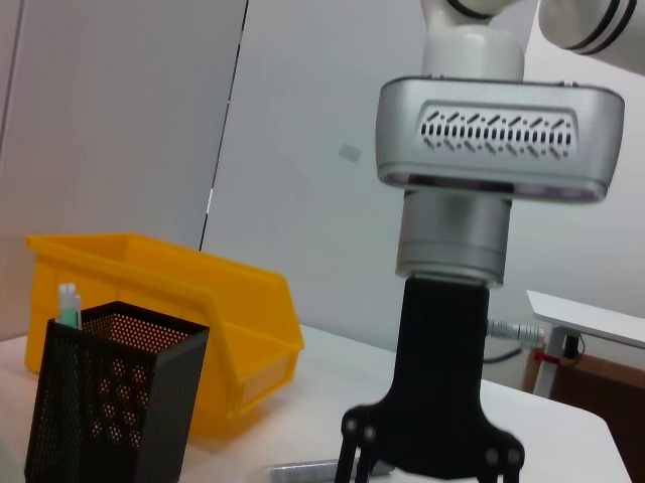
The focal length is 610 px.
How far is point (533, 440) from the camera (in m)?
0.645
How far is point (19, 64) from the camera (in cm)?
55.3
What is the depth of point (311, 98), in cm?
88.6
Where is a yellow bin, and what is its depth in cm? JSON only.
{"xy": [243, 301], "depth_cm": 59.5}
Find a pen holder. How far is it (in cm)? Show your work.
Location: (119, 379)
Endpoints: (38, 386), (192, 410)
Apparent size = √((192 - 38)² + (410 - 386)²) = 156 px
True size ≈ 9.5 cm
Distance = focal length × true size / apparent size = 610 × 9.5 / 156 = 37.1 cm
